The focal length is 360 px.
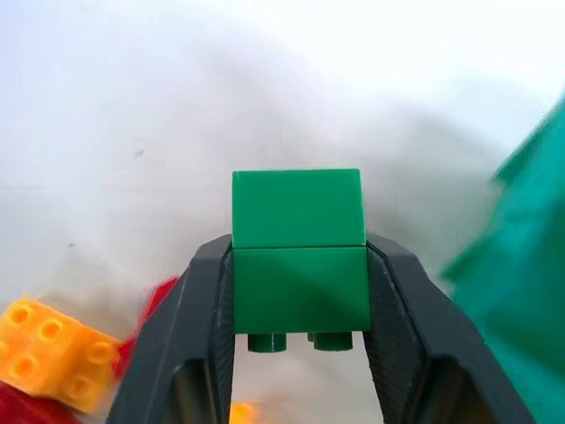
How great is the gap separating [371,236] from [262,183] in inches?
1.23

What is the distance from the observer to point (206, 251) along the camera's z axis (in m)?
0.083

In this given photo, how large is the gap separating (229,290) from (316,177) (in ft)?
0.115

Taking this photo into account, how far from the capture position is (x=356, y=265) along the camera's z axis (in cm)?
8.4

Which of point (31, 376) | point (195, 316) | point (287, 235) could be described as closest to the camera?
point (195, 316)

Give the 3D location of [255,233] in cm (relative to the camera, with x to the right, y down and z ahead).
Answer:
(-0.7, 0.5, 8.6)

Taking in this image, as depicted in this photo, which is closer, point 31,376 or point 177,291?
point 177,291

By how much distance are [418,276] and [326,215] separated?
0.026 m

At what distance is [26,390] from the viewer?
0.125 m

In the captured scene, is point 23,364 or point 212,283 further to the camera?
point 23,364

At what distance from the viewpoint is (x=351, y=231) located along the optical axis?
86mm

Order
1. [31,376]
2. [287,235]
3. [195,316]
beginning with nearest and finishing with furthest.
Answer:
[195,316], [287,235], [31,376]

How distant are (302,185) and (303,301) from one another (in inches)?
1.10

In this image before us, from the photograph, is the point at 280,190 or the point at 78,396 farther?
the point at 78,396

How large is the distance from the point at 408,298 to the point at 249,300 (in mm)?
35

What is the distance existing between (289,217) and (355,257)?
1.8 centimetres

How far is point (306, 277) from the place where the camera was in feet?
0.273

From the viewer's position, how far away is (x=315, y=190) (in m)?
0.089

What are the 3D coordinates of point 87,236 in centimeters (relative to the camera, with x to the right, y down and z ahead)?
(-9.4, 1.2, 16.9)

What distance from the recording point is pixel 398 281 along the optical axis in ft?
0.225

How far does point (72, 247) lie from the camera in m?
0.167

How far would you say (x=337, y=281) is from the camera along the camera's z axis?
0.273 ft

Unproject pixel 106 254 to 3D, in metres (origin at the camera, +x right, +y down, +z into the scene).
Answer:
(-0.084, 0.020, 0.168)
